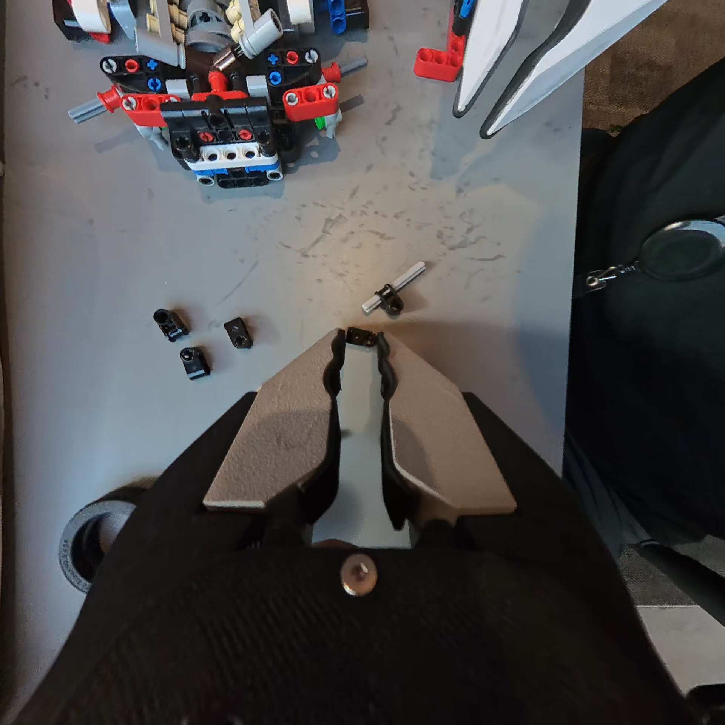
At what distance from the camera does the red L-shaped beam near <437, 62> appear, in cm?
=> 15.7 cm
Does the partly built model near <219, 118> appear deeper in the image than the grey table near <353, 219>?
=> no
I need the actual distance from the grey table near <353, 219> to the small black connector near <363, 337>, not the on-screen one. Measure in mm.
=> 61 mm
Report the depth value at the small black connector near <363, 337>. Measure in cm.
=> 15.2 cm
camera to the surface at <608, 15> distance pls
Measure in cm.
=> 10.3 cm
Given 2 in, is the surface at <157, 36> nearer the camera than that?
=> no
